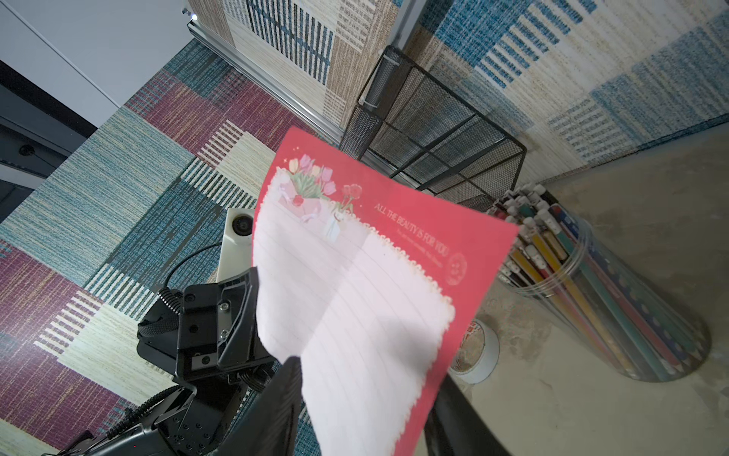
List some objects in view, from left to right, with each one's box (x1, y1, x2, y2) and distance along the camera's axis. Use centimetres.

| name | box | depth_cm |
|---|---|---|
| pencil | [510, 250, 543, 283] | 20.0 |
| pencil | [524, 218, 635, 375] | 19.1 |
| pencil | [527, 245, 619, 368] | 21.3 |
| pencil | [538, 209, 669, 381] | 21.3 |
| pencil | [542, 231, 568, 262] | 19.3 |
| pencil | [555, 211, 683, 372] | 20.5 |
| pencil | [557, 210, 691, 365] | 20.3 |

